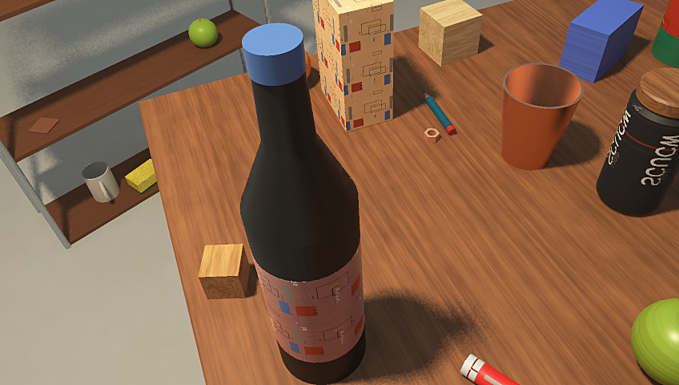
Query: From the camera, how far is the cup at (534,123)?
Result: 559 mm
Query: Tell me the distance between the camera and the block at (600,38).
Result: 679 mm
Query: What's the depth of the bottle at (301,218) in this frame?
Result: 316 mm
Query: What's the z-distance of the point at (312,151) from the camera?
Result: 307 mm
